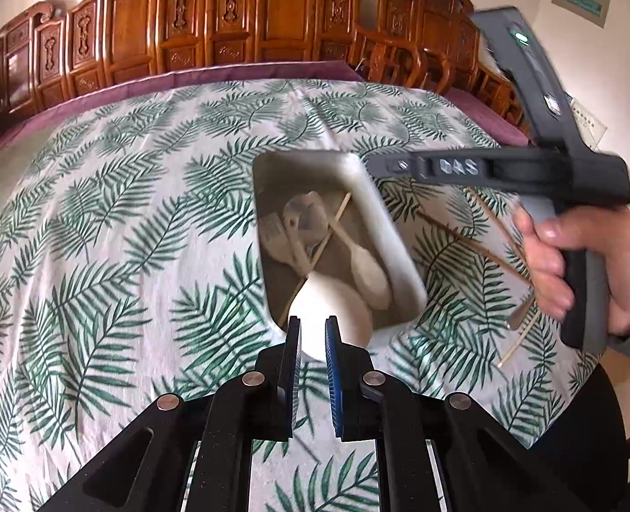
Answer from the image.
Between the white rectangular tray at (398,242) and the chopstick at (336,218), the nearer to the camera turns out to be the white rectangular tray.
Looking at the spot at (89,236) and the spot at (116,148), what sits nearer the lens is the spot at (89,236).
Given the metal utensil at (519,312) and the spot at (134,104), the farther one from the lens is the spot at (134,104).
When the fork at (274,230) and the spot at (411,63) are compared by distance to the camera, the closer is the fork at (274,230).
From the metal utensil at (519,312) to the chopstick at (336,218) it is 25.5 centimeters.
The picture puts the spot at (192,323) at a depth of 21.8 centimeters.
